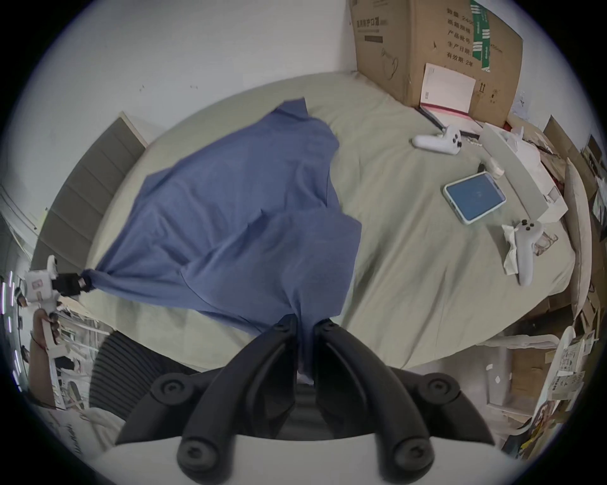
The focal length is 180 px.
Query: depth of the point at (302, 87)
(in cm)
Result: 55.7 centimetres, roughly.
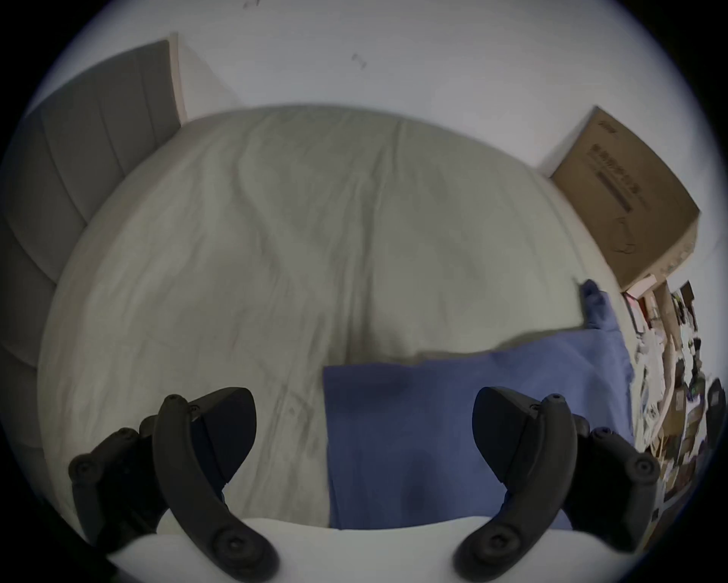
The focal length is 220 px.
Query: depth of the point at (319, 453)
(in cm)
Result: 11.5 centimetres, roughly.
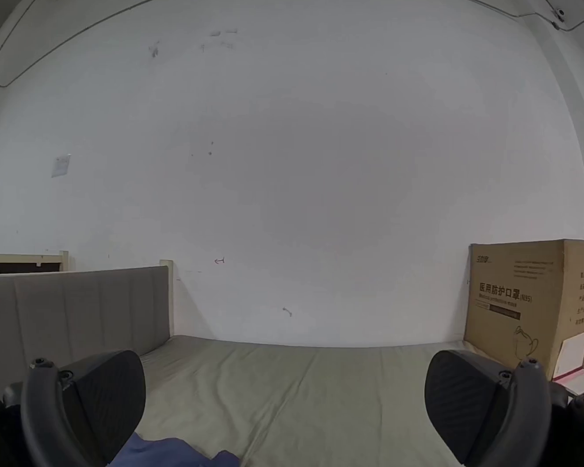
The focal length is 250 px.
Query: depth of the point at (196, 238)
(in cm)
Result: 118.4 centimetres, roughly.
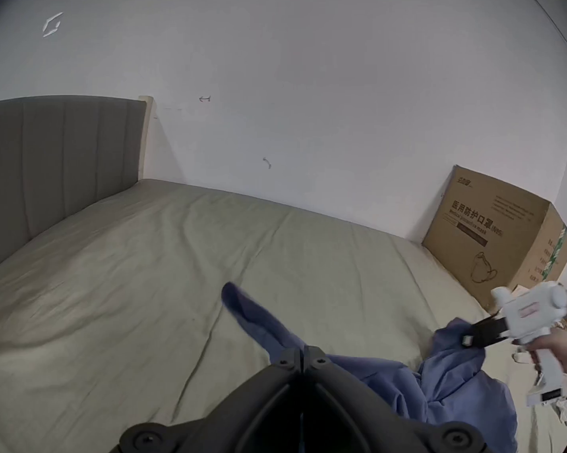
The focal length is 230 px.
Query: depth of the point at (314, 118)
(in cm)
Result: 90.3 centimetres, roughly.
